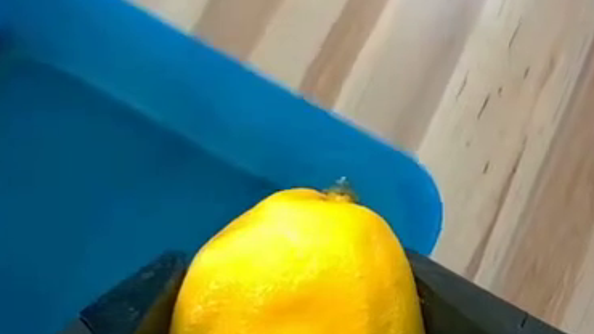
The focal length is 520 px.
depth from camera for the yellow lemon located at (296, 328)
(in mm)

Approximately 73 millimeters.

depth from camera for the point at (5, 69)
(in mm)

Approximately 202 millimeters.

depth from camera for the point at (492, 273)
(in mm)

Approximately 231 millimeters.

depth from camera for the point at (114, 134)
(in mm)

Approximately 208 millimeters.

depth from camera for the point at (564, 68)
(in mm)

Approximately 268 millimeters.

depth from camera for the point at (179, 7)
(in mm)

Approximately 231 millimeters.

